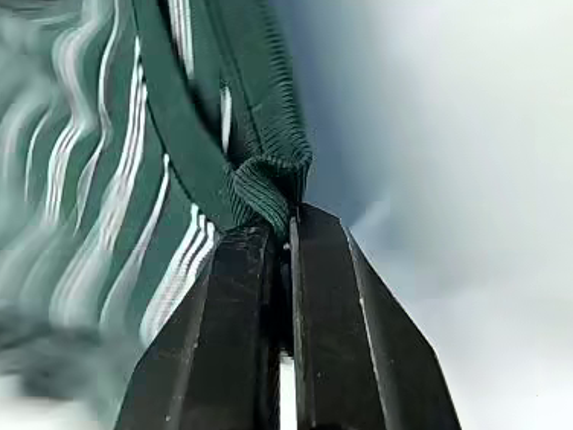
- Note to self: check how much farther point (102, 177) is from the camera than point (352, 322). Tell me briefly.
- It's 9 cm farther away.
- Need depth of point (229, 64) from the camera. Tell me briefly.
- Approximately 10 cm.
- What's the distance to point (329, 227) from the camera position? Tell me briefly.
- It's roughly 8 cm from the lens.
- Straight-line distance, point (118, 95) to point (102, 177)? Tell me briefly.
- Looks like 3 cm.
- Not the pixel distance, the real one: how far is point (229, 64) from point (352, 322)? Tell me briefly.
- They're about 7 cm apart.
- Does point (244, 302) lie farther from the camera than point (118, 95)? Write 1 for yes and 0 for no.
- 0
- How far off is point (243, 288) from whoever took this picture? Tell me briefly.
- It's roughly 7 cm from the lens.
